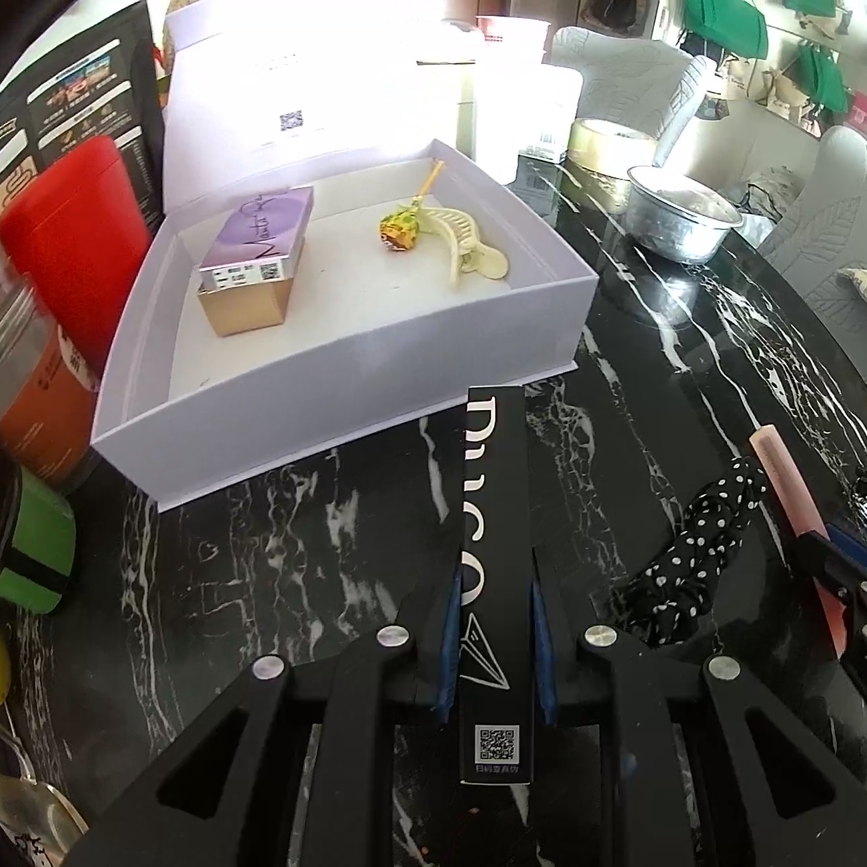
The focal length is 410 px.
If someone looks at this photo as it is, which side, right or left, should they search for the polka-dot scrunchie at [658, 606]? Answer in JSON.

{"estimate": "right"}

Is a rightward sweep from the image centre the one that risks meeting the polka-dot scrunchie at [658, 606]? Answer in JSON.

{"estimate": "yes"}

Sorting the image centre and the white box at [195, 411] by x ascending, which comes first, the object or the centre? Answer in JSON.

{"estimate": "the object"}

